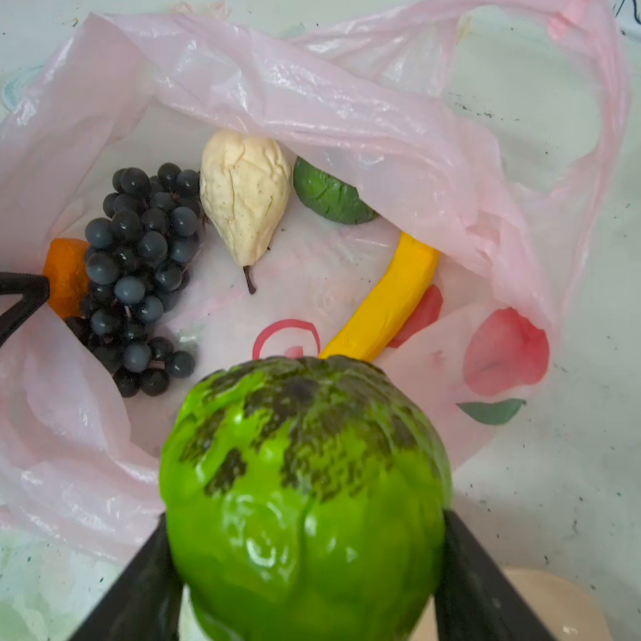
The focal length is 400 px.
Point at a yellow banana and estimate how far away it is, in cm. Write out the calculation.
Location: (388, 307)
Edge pixels: (368, 296), (405, 321)
Size in pixels = sqrt((405 - 368)^2 + (321 - 296)^2) = 45 px
Real size: about 2.9 cm
Distance = focal length * real size / size in pixels = 400 * 2.9 / 45 = 25.8 cm
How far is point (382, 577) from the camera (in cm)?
7.1
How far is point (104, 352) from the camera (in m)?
0.256
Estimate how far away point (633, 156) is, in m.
0.315
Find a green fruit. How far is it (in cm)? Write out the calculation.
Location: (324, 192)
Edge pixels: (293, 176), (370, 220)
Size in pixels = sqrt((370 - 293)^2 + (220 - 176)^2) = 89 px
Real size: about 6.3 cm
Distance = focal length * real size / size in pixels = 400 * 6.3 / 89 = 28.3 cm
